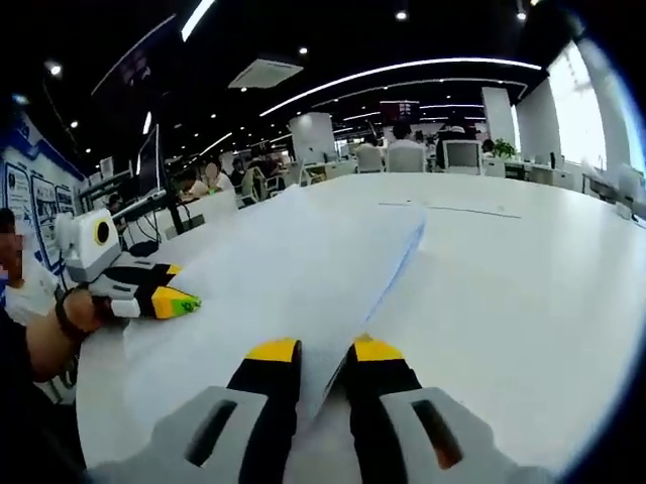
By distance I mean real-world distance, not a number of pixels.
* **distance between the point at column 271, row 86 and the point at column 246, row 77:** 0.7 metres.
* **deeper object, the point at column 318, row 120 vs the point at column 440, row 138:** The point at column 318, row 120.
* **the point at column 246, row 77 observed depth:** 2.4 metres.
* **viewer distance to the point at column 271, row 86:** 3.0 metres.
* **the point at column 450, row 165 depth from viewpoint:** 1.9 metres.
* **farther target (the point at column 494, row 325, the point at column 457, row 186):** The point at column 457, row 186.
